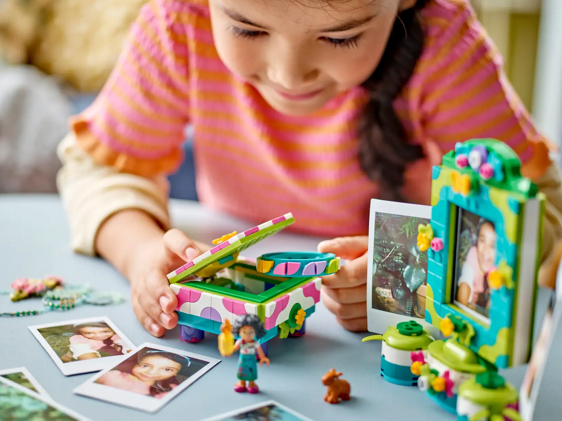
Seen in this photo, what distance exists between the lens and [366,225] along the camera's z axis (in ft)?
3.58

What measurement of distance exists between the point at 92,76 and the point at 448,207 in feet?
5.08

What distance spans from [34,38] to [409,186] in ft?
4.52

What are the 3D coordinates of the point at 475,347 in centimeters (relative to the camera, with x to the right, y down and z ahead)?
(15, 11, 48)

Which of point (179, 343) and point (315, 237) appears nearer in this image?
point (179, 343)

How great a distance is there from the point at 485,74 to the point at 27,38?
1468 millimetres

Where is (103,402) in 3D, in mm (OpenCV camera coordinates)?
(-147, 159, 515)

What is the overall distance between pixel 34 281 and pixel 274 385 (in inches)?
14.9

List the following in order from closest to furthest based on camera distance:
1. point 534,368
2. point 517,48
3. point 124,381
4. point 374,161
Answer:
1. point 534,368
2. point 124,381
3. point 374,161
4. point 517,48

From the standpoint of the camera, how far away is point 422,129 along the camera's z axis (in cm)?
96

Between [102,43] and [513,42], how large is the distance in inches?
61.5

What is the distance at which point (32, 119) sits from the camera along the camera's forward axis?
163cm

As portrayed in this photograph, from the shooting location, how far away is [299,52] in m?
0.67

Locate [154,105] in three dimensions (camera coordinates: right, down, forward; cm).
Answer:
(-20, -17, 100)

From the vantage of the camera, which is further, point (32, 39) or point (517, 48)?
point (517, 48)

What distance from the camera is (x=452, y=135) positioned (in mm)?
919

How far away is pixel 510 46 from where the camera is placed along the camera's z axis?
2.42 m

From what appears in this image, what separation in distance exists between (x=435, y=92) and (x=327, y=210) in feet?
0.93

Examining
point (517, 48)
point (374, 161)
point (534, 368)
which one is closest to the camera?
point (534, 368)

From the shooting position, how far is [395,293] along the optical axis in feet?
2.03

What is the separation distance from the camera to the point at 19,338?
639 millimetres

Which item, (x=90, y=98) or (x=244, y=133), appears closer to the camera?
(x=244, y=133)

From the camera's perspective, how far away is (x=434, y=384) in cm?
50
